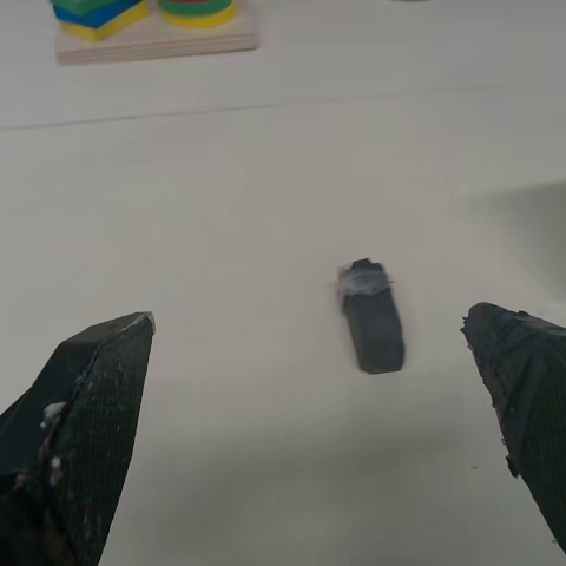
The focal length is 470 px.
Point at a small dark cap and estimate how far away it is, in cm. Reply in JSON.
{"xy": [373, 316], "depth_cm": 15.7}
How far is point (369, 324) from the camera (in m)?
0.155
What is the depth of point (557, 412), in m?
0.071
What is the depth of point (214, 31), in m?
0.306
